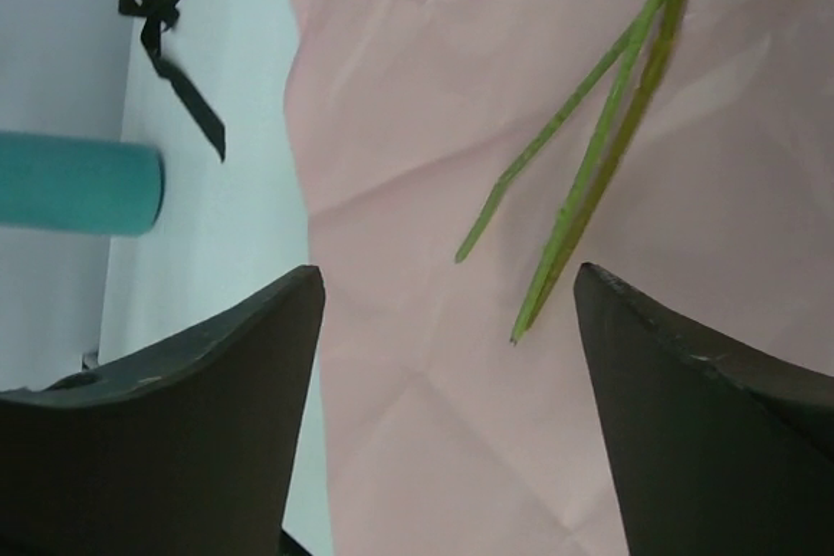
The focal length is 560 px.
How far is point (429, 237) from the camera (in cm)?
30.8
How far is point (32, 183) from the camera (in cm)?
49.4
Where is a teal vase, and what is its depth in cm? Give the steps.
Location: (53, 183)
Opposite edges: (68, 230), (77, 138)
Size in the image = √((77 − 68)² + (230 − 138)²) = 92 px
Physical size ≈ 8.8 cm
Depth = focal length × physical size / size in the image = 560 × 8.8 / 92 = 53.6 cm
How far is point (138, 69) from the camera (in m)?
0.650
